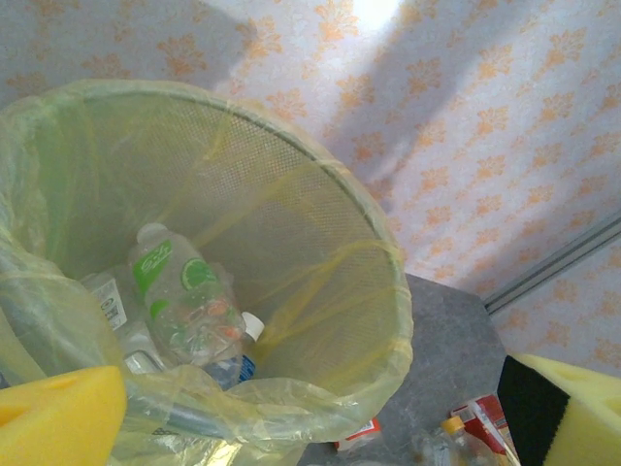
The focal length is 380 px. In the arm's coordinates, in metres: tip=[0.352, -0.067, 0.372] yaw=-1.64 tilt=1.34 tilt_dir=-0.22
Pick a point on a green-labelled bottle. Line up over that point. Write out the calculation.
Green-labelled bottle: at (179, 291)
Going straight down, the gripper lands at: (198, 463)
Gap right in the picture ≈ -0.010 m
Gap up in the picture ≈ 0.152 m
Picture right, in the arm's axes = (cos(yaw), sin(yaw)) = (cos(-1.64), sin(-1.64)) = (-0.069, -0.998)
Picture up, in the arm's axes = (-sin(yaw), cos(yaw)) = (0.998, -0.069)
Move = gap right × picture right + gap up × picture up = -0.010 × (-0.069, -0.998) + 0.152 × (0.998, -0.069) = (0.152, -0.001) m
Goal = tip + move = (0.352, -0.067) + (0.152, -0.001) = (0.504, -0.068) m
Distance to move = √(0.152² + (-0.001)²) = 0.152 m
Lined up already (within 0.02 m)? 0.152 ≥ 0.02, so no
